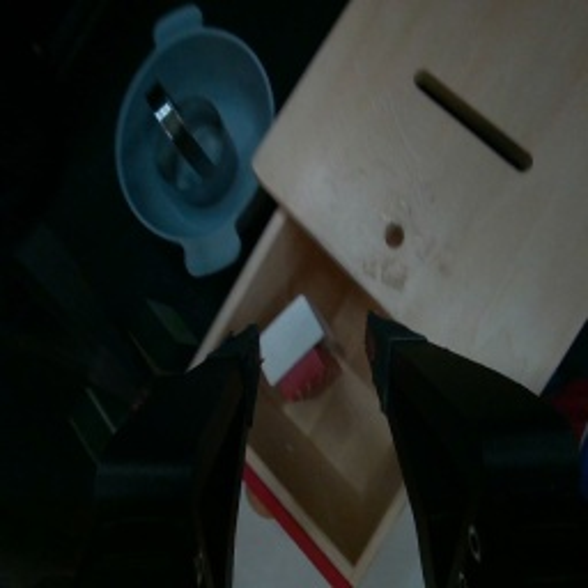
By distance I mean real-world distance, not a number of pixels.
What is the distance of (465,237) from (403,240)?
2.6cm

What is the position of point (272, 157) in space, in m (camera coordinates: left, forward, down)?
(0.012, 0.180, -0.050)

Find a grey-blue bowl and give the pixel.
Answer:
[191, 134]

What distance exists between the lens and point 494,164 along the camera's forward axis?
15.9cm

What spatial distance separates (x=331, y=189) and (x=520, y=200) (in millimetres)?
82

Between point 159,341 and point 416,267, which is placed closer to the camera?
point 416,267

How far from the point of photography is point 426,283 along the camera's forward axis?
0.158 m

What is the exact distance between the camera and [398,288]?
16.0 centimetres

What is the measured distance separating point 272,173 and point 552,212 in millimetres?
126

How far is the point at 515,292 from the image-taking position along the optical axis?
15.2 centimetres

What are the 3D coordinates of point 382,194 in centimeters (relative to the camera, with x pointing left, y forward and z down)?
(-4.0, 16.7, -3.4)

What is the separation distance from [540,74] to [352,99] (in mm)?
84

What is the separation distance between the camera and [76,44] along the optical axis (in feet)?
1.116

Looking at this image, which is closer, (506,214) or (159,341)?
(506,214)

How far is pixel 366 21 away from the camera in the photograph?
180mm

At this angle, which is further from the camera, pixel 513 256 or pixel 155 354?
pixel 155 354

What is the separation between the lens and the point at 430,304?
157 millimetres

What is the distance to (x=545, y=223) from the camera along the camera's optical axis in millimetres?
153
